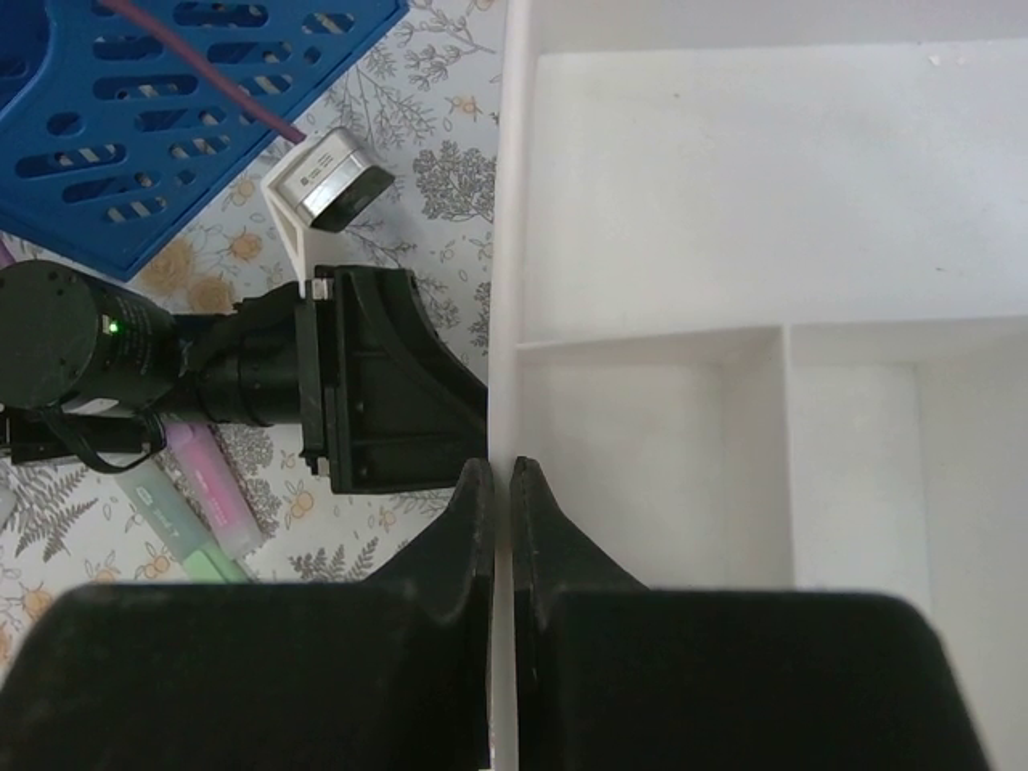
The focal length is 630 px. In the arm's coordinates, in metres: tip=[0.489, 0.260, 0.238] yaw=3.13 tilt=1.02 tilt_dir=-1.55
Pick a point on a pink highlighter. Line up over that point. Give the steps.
Pink highlighter: pixel (198, 453)
Going straight down, the gripper lands at: (513, 475)
Error right in the image ≈ -0.196 m
Error up in the image ≈ 0.017 m
Image right, in the arm's axes = (cos(yaw), sin(yaw)) = (cos(3.13), sin(3.13)) = (-1.000, 0.012)
Image up, in the arm's axes = (-sin(yaw), cos(yaw)) = (-0.012, -1.000)
Move = error right · image right + error up · image up = -0.196 · (-1.000, 0.012) + 0.017 · (-0.012, -1.000) = (0.196, -0.019) m
Goal = tip + move = (0.489, 0.260) + (0.196, -0.019) = (0.685, 0.241) m
Distance to move = √(0.196² + (-0.019)²) = 0.197 m
Lined up already (within 0.02 m)? 0.197 ≥ 0.02, so no
